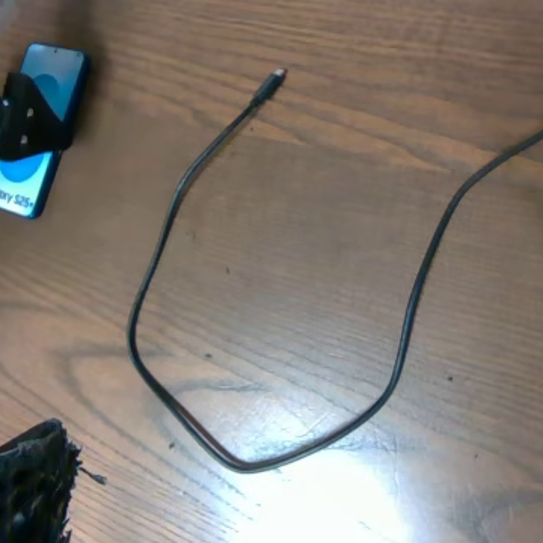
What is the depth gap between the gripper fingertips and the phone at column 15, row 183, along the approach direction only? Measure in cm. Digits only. 35.2
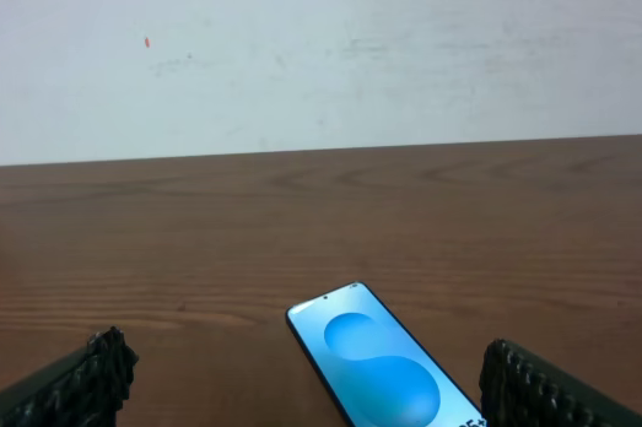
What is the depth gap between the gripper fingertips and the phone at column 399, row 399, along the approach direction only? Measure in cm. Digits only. 10.7
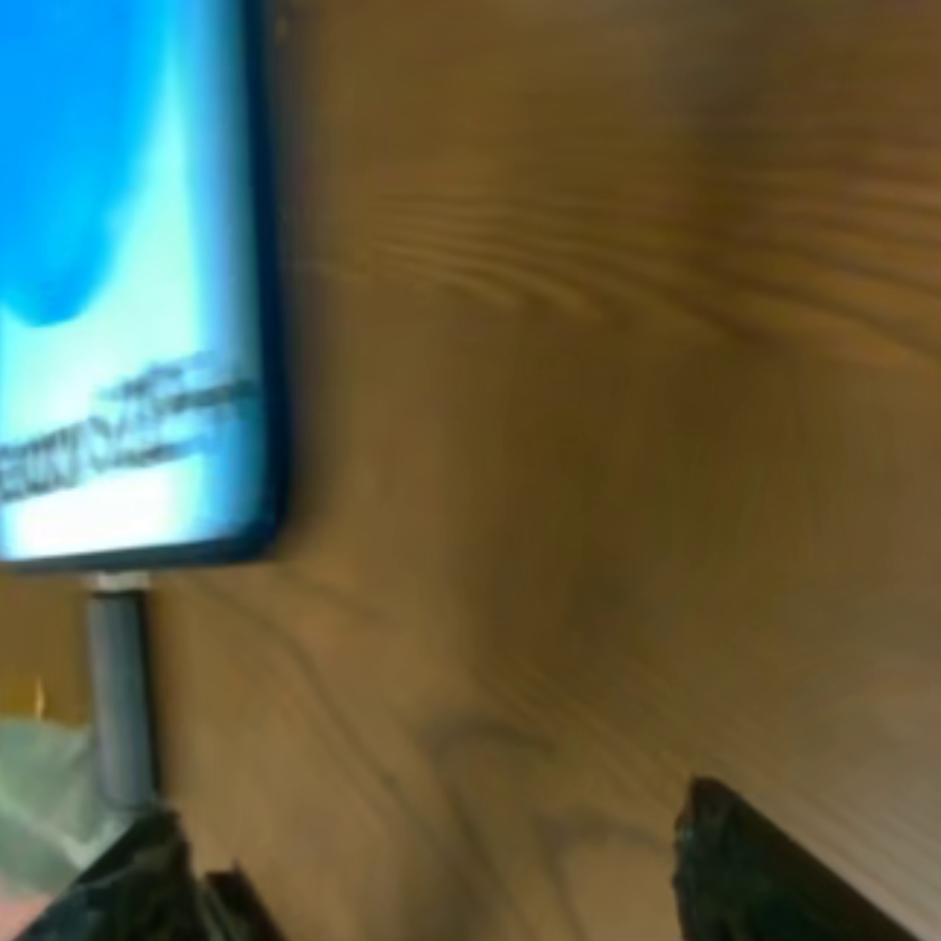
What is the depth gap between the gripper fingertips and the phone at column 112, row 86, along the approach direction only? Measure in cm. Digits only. 3.6
